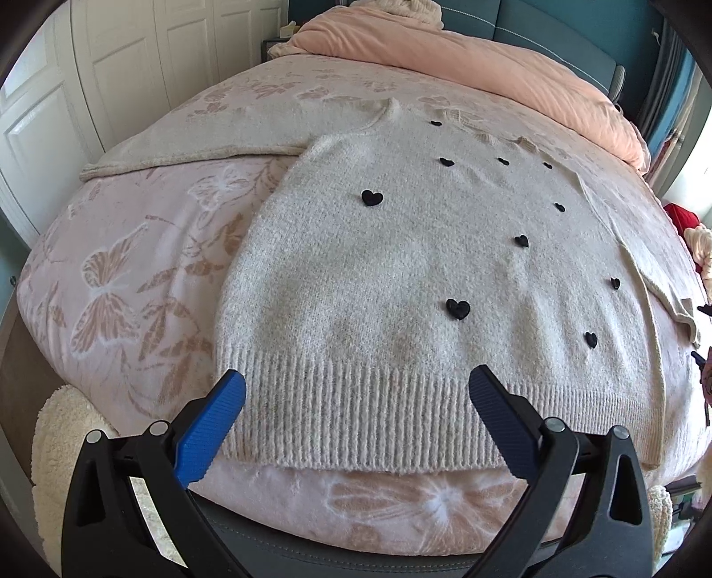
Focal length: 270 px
The peach duvet near (489, 75) — depth? Answer in inches. Number only. 24.5
Can you tell how far the spot at pixel (372, 202) is from the camera? Answer in inches. Number only. 9.3
How far is the pink butterfly bedspread near (134, 275) from where the picture was taken? Answer in inches. Number only. 7.1
Work out how far the cream knit sweater near (400, 275) is from the camera's viewpoint. Answer in inches. Number only. 7.9
How far does the spot at pixel (295, 324) lie from the point of view of this shot? Answer in inches. Number only. 6.4
The spot at pixel (267, 284) is how far from the camera? Answer in inches. Number only. 7.2
Looking at this photo, what's the depth of the spot at pixel (195, 124)? Answer in inches. Number only. 13.0
